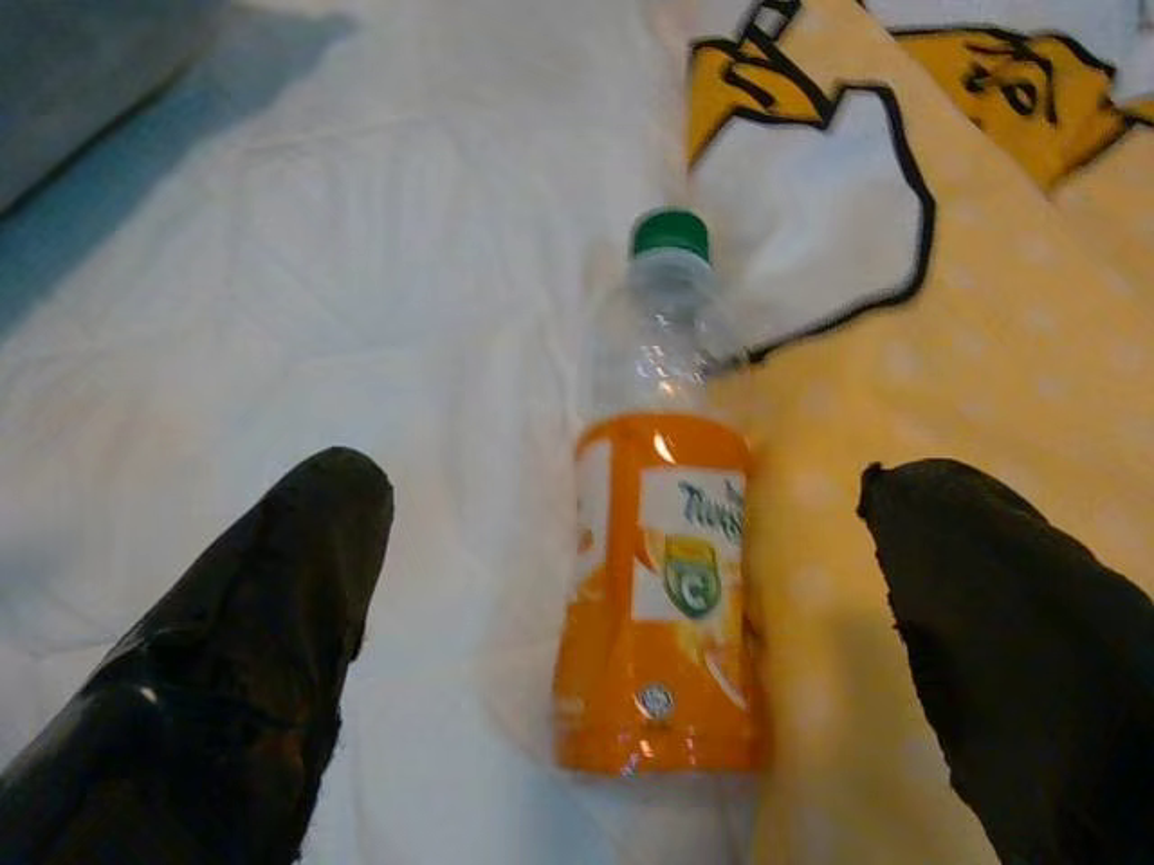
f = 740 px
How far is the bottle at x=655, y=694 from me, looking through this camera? 16.9 centimeters.
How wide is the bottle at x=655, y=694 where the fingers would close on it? 4.4 centimeters.
